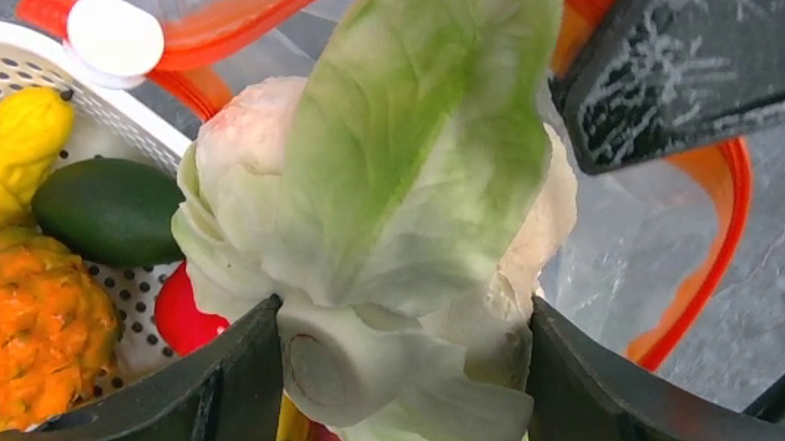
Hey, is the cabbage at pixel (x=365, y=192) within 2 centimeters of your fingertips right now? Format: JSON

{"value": false}

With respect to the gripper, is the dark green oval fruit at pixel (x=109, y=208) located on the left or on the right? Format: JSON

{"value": "left"}

